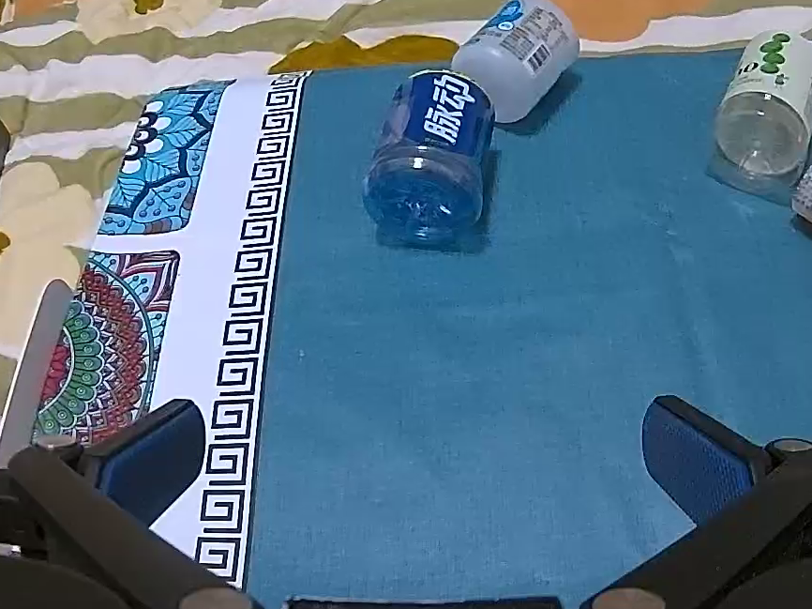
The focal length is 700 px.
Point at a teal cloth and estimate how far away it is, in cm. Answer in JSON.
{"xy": [484, 346], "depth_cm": 35.7}
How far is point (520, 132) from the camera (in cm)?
45.4
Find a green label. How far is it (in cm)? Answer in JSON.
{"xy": [774, 66], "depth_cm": 38.7}
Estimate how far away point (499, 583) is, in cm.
28.0
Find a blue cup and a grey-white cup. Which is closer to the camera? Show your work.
Blue cup: at (432, 159), depth ~ 36.1 cm
Grey-white cup: at (517, 57), depth ~ 41.9 cm
Compare the depths: 36.1 < 41.9
Answer: blue cup
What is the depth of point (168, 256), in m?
0.41
